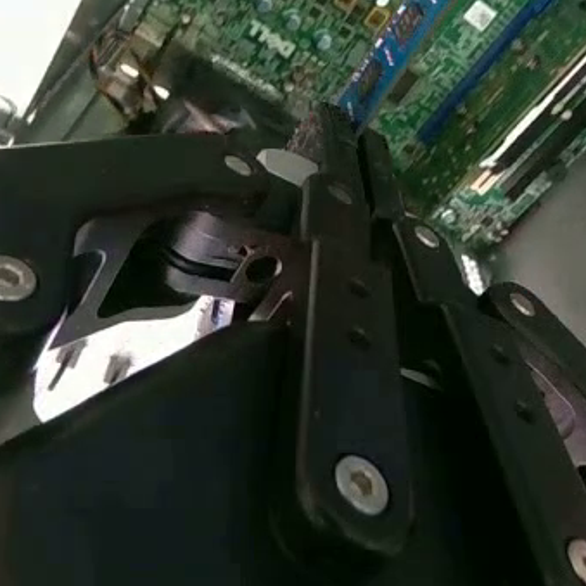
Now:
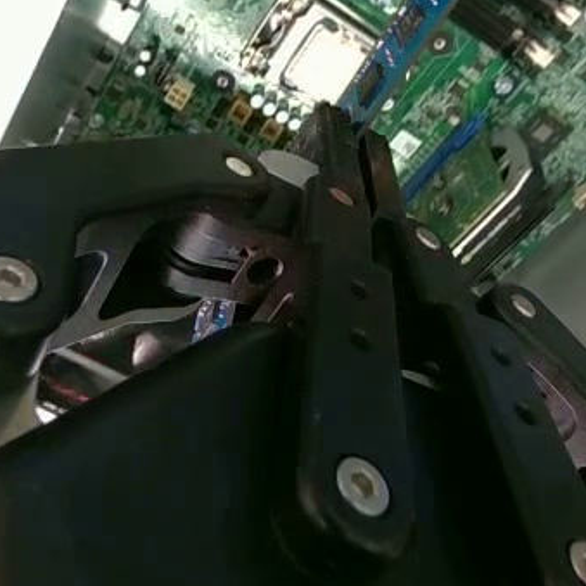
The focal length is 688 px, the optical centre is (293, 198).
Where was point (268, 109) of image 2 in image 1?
out of view
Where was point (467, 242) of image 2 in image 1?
[560, 88]
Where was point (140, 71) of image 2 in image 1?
out of view
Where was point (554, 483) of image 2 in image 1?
on the gripper
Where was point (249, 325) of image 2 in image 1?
on the gripper
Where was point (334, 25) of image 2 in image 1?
out of view
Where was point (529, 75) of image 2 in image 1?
out of view
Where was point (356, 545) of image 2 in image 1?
on the gripper
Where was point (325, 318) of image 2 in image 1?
on the gripper
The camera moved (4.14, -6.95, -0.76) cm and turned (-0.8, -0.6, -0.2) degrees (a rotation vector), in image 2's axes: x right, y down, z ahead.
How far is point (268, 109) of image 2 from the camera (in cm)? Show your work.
In image 1: out of view, so can't triangulate
Depth by eye ≈ 33.8 cm
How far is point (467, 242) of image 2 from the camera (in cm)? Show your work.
In image 1: (560, 88)
Lens distortion: small
Corrected for the turn = (560, 88) rotated by (0.8, 0.6, 0.2) degrees = (569, 79)
Shift in y = 79 − 242 = -163 px
Pixels from centre = 79 − 198 = -119 px
Depth = (focal length × move down − pixels from centre × move ahead) / shift = (688 × (-6.95) − (-119) × (-0.76)) / (-163) = (-4781.6 − 90.44) / (-163) = -4872.04 / (-163) = 29.9 cm
